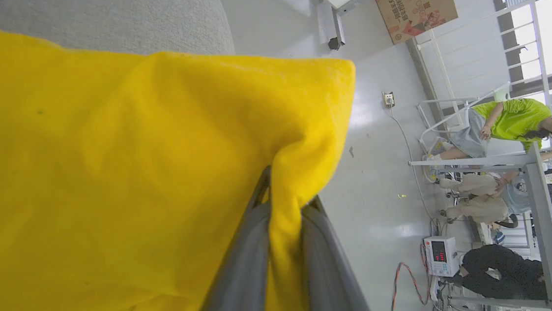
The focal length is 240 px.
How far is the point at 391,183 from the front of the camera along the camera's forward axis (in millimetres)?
1453

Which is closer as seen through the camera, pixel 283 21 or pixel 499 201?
pixel 283 21

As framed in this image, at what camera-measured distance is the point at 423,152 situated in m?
2.065

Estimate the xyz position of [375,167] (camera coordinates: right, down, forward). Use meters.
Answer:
(0.556, 0.064, 1.350)

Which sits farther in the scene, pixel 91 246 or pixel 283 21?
pixel 283 21

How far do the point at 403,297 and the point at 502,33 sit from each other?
271.3 centimetres

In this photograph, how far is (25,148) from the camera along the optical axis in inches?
4.09

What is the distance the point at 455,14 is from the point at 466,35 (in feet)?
2.822

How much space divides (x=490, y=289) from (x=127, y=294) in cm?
241.0

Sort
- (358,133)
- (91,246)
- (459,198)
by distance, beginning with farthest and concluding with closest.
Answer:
(459,198), (358,133), (91,246)

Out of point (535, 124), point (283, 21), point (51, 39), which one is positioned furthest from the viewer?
point (535, 124)

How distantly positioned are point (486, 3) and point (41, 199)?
336.2 cm

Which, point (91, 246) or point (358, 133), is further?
point (358, 133)

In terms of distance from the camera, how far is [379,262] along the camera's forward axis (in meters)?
1.176

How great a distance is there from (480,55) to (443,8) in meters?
1.072

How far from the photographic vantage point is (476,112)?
1.750m

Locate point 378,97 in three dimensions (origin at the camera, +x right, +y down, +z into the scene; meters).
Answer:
(0.695, -0.390, 1.623)

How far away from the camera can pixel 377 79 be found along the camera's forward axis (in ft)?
5.521

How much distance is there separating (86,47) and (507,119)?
233.0cm

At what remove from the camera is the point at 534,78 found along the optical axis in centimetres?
234.8

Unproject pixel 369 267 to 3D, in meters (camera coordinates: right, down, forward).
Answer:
(0.428, 0.509, 1.110)

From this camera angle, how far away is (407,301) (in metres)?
1.325

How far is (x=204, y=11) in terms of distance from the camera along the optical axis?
9.79 inches
